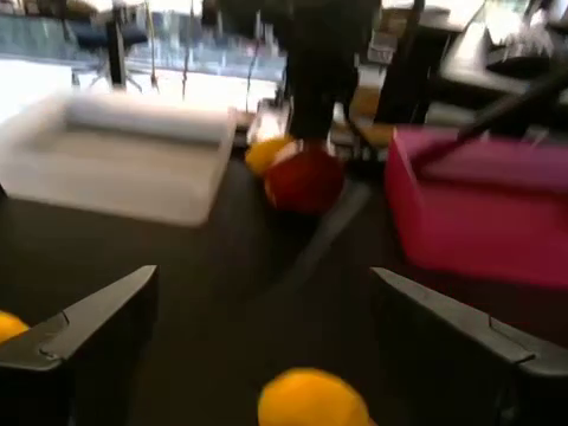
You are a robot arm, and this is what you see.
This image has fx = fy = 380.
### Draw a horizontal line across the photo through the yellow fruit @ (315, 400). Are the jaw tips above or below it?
Above.

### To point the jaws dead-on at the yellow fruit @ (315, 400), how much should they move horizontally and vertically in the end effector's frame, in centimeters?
Right 3.9 centimeters and down 12.1 centimeters.

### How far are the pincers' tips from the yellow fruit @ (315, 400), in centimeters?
Roughly 14.9 centimeters.

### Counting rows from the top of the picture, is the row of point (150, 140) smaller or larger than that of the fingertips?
Smaller.

